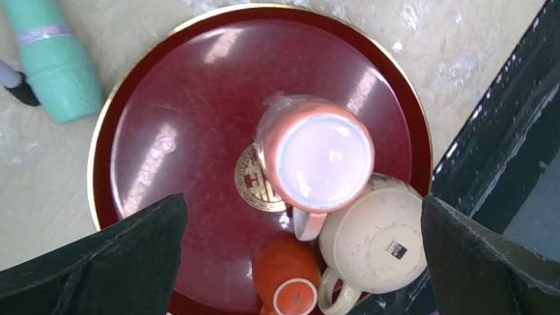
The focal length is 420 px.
Toward the orange mug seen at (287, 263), the red plate seen at (252, 52) must move in the image in this vertical direction: down.
The correct sideways move for the gripper to avoid the red plate seen at (252, 52) is to the right.
The gripper is, relative to the orange mug in this image, on the right.
